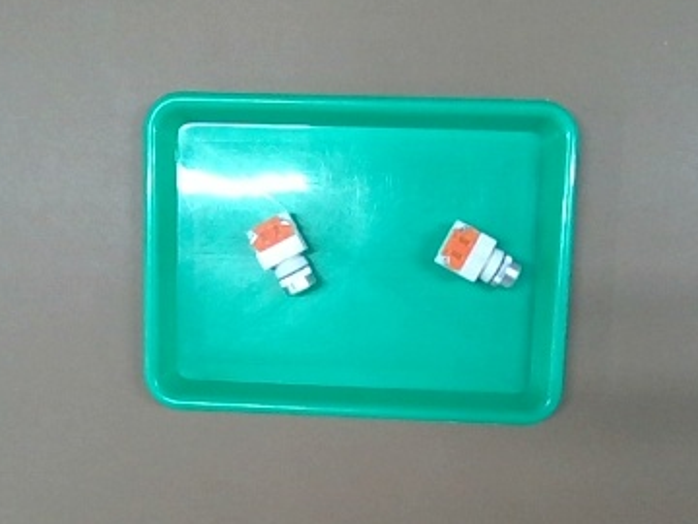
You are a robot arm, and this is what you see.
viewer distance to point (214,521) (m):
0.635
the green tray near (361,371) observed depth (m):
0.624
distance camera to point (349,183) (m):
0.617
point (594,330) to point (78,53) straight line (m):
0.477
point (615,389) z-depth (m):
0.615
point (594,330) depth from viewpoint (m):
0.614
camera-to-point (613,404) distance (m):
0.616
measured depth of point (307,439) (m):
0.628
